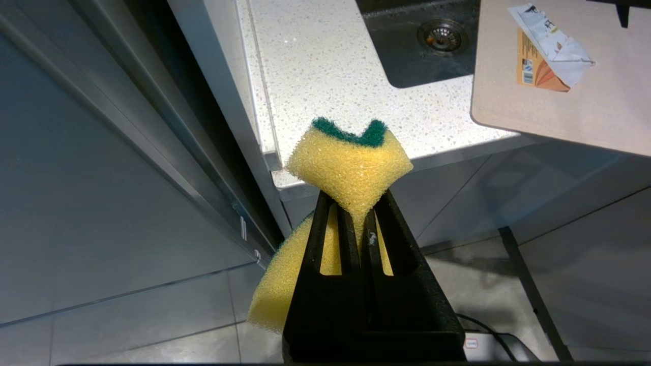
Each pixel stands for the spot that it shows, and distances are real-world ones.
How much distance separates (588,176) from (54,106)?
0.88 metres

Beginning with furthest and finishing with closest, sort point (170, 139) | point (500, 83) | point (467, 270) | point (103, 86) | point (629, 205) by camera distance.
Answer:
point (467, 270), point (629, 205), point (500, 83), point (170, 139), point (103, 86)

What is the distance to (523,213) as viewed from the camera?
0.89 m

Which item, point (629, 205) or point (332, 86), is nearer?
point (332, 86)

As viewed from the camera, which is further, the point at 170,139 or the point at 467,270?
the point at 467,270

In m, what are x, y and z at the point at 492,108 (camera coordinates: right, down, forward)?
(0.196, -0.095, 0.396)

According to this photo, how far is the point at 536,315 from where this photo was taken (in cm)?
109.3

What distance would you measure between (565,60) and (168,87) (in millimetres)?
476

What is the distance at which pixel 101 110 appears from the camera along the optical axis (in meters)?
0.18

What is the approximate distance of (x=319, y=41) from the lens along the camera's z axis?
1.451ft

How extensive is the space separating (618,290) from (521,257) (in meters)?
0.33

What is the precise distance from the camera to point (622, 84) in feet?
1.35

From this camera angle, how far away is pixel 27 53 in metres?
0.14

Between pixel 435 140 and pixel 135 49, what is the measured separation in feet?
1.01

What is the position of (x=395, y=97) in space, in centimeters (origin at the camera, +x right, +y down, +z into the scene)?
(8.1, -11.1, 40.5)

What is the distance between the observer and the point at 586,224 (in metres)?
0.80

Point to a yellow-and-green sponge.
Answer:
[351,163]

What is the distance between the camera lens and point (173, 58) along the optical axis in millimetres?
214
